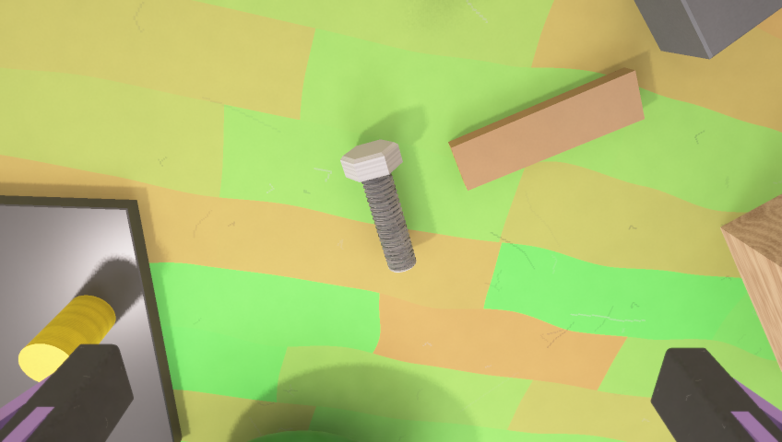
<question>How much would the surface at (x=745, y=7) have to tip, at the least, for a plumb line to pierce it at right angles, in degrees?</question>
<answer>0</answer>
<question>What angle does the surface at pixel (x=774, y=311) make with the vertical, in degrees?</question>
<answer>0</answer>
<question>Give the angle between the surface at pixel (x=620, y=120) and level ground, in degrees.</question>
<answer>0</answer>
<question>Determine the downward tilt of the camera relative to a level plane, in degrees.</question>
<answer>65</answer>
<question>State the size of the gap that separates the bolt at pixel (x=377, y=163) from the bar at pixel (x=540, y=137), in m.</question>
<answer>0.02</answer>
